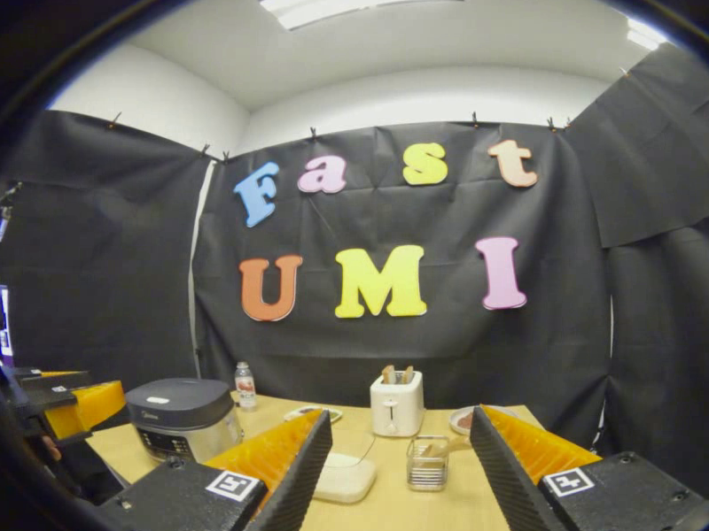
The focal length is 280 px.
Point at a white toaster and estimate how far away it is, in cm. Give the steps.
Pixel: (396, 403)
Opposite edges: (371, 406), (423, 403)
Apparent size = sqrt((423 - 371)^2 + (406 - 403)^2) = 52 px
Actual size ≈ 13.3 cm
Distance from the camera = focal length * actual size / apparent size = 280 * 13.3 / 52 = 71.6 cm
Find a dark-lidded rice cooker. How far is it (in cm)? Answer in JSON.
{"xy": [181, 427], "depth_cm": 35.6}
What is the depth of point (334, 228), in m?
1.124
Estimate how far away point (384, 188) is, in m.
1.140
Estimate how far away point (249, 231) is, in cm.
116.0
